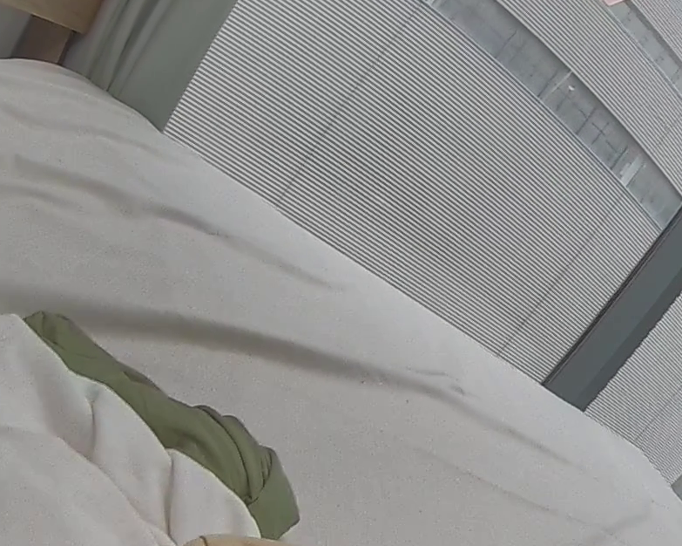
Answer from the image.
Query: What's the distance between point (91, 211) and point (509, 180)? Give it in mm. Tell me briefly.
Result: The real-world distance between point (91, 211) and point (509, 180) is approximately 1016 millimetres.
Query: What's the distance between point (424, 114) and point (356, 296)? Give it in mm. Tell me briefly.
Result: The real-world distance between point (424, 114) and point (356, 296) is approximately 595 millimetres.
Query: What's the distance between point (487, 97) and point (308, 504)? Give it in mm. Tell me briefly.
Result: The real-world distance between point (487, 97) and point (308, 504) is approximately 1098 millimetres.
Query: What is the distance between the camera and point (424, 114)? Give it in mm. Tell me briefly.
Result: Point (424, 114) sits 1091 millimetres from the camera.
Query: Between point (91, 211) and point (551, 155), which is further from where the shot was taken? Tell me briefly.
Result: Of point (551, 155) and point (91, 211), the one sitting further away is point (551, 155).
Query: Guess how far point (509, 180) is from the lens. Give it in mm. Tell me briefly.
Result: Looking through the camera, point (509, 180) is about 1145 millimetres away.
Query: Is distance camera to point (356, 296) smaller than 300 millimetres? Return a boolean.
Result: false
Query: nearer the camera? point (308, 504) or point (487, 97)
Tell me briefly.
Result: Of the two, point (308, 504) and point (487, 97), the one nearest the camera is point (308, 504).
